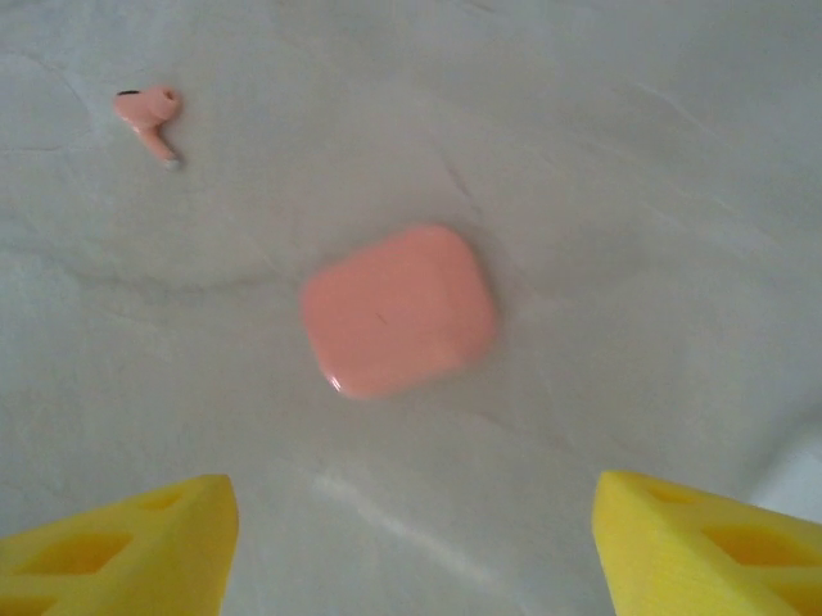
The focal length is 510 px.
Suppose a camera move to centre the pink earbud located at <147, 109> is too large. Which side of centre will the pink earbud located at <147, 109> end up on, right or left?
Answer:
right
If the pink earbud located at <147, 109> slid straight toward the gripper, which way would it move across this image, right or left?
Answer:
right
